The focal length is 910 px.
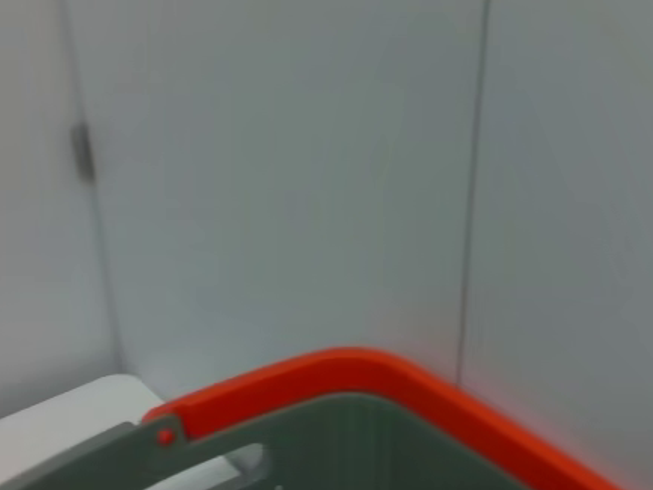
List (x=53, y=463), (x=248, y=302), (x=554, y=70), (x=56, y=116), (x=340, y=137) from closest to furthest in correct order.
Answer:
(x=554, y=70), (x=53, y=463), (x=340, y=137), (x=248, y=302), (x=56, y=116)

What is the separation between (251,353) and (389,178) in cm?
22.2

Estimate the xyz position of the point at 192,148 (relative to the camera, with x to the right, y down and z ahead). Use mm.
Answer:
(-89, -64, 608)

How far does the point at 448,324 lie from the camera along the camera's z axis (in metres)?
0.461

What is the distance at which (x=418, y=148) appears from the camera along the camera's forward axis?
0.439 meters

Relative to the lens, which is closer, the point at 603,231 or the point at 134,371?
the point at 603,231

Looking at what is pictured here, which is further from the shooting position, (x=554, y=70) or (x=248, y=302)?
(x=248, y=302)

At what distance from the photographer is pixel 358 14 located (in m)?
0.443

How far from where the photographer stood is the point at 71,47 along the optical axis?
685mm

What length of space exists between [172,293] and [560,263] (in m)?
0.382

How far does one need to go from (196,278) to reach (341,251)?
0.182 metres

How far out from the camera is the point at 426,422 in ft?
1.542

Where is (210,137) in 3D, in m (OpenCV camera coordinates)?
(-0.074, -0.069, 0.586)

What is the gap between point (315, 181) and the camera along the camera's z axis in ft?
1.680

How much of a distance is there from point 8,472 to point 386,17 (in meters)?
0.470

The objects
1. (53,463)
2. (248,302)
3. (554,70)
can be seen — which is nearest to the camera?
(554,70)

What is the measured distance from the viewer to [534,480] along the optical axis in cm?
42.2

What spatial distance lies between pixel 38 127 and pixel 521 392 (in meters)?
0.439

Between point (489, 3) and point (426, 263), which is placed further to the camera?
point (426, 263)

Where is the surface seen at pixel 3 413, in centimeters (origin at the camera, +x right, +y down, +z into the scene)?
(-27.9, 14.6, 78.9)

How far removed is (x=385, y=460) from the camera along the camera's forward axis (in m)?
0.507

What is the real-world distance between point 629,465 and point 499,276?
0.324ft

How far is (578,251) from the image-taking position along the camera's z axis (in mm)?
383
